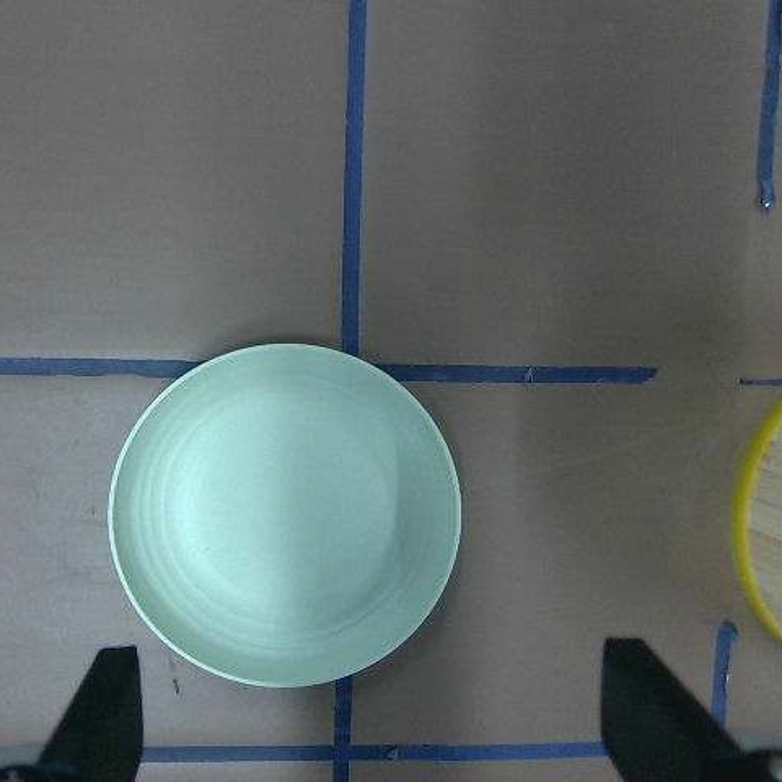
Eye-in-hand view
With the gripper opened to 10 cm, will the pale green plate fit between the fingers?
no

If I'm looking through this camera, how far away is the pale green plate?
44.9 cm or so.

